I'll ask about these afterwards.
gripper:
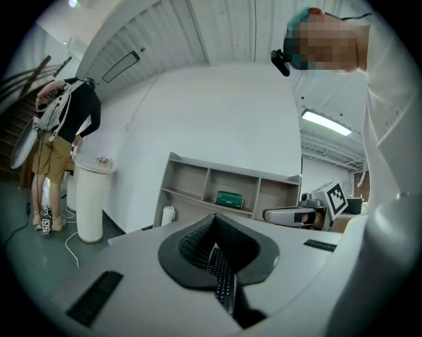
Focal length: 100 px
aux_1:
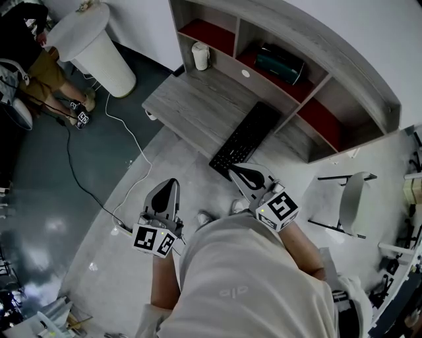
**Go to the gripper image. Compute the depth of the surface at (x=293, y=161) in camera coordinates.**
It's 24.9 inches away.

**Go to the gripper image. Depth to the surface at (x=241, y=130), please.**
Close to 30.0 inches.

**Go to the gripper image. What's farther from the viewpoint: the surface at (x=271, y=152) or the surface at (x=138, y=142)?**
The more distant is the surface at (x=138, y=142).

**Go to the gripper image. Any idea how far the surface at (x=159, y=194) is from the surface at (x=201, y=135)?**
It comes to 22.5 inches.

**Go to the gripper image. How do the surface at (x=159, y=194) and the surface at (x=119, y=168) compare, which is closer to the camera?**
That's the surface at (x=159, y=194).

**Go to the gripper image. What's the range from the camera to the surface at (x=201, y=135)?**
The camera is 32.2 inches from the surface at (x=201, y=135).

